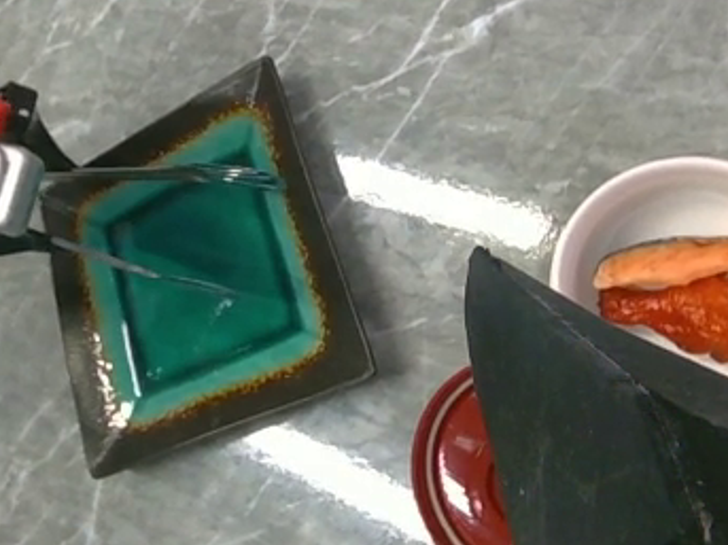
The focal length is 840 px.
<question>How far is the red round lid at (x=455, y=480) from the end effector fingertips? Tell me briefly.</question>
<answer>The separation between the fingertips and the red round lid at (x=455, y=480) measures 32.8 cm.</answer>
